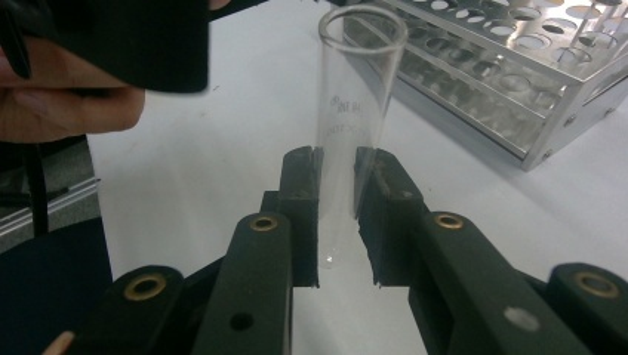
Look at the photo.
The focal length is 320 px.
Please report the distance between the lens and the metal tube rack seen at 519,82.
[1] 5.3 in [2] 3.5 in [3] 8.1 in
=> 3
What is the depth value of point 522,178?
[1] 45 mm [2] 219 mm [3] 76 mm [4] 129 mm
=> 2
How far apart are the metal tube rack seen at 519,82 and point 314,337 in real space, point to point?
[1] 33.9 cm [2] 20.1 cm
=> 2
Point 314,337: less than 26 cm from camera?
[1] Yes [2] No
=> 1
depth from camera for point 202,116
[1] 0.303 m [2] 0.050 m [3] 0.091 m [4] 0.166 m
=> 1
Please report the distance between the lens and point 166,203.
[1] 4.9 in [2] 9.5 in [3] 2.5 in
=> 2
